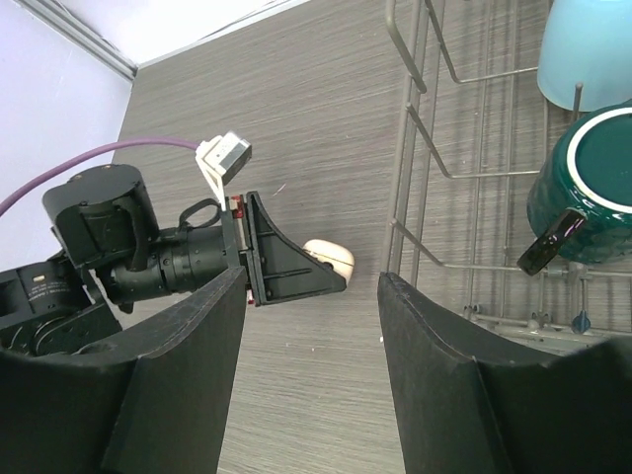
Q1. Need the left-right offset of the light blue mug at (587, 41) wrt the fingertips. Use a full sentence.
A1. In the left-right direction, the light blue mug at (587, 41) is displaced from the claw by 19 centimetres right.

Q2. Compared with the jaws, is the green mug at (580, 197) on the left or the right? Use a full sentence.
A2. To center on the green mug at (580, 197), the arm must translate right.

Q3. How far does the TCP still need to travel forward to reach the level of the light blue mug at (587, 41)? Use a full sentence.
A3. Along where the gripper points, the separation between its tips and the light blue mug at (587, 41) is 19 centimetres.

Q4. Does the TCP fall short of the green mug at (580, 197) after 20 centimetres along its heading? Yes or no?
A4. No.

